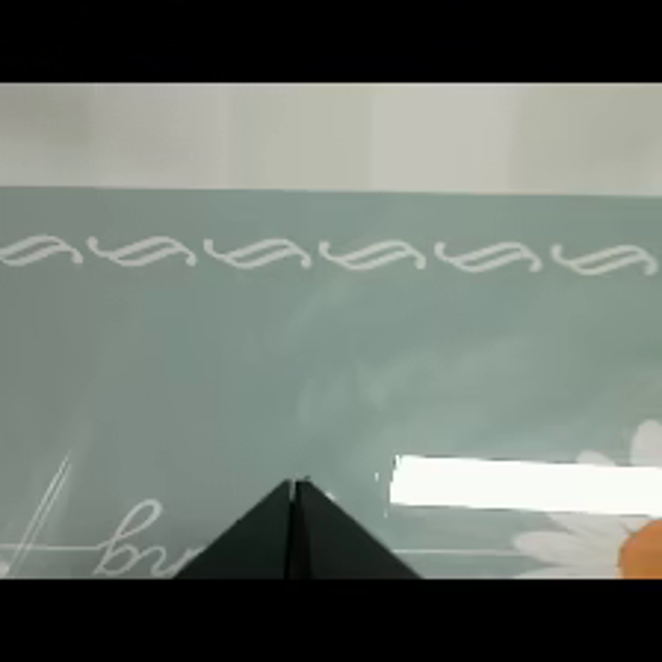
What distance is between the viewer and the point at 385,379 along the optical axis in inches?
9.79

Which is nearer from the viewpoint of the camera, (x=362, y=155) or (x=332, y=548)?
(x=332, y=548)

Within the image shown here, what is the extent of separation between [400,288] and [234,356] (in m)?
0.063

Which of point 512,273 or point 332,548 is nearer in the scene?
point 332,548

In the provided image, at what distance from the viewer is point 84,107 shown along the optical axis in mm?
205

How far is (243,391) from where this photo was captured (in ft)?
0.819

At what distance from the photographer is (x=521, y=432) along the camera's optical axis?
25.7 cm

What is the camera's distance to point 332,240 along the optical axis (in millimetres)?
225

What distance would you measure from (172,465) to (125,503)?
2.8 centimetres

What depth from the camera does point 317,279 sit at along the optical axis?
231 millimetres

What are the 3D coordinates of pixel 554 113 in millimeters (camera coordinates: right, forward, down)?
(81, 206, -77)

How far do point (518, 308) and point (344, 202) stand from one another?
0.237ft

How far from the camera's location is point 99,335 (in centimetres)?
24.0

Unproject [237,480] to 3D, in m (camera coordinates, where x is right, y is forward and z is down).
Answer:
(-0.020, 0.267, 0.044)

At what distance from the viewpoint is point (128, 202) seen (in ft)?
0.719

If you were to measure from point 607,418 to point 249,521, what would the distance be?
0.160m

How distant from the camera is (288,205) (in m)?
0.219

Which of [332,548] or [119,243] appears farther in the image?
[119,243]

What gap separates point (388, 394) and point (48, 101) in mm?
149

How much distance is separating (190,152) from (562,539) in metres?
0.210

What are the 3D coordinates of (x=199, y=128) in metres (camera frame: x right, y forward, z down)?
(-0.027, 0.208, -0.073)
